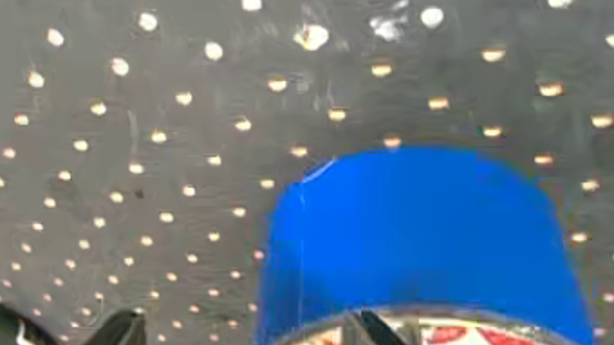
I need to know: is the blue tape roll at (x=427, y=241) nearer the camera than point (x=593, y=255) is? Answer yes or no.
Yes
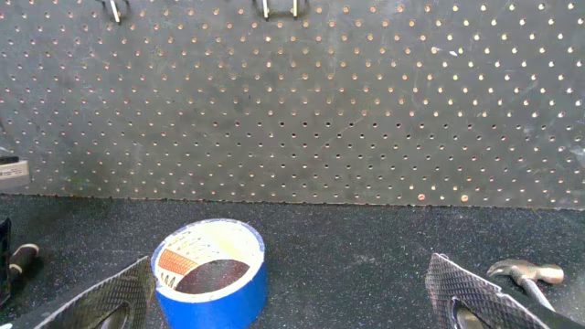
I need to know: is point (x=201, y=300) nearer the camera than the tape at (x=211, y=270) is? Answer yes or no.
Yes
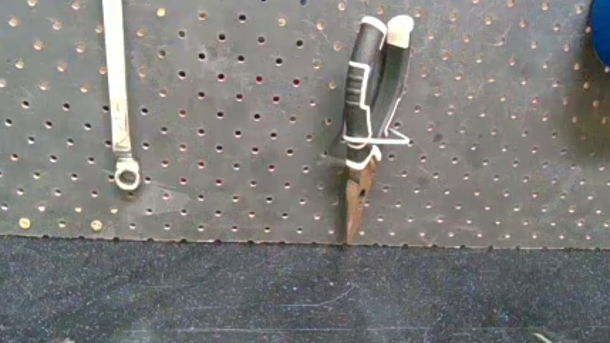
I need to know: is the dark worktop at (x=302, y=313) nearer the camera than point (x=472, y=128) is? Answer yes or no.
Yes
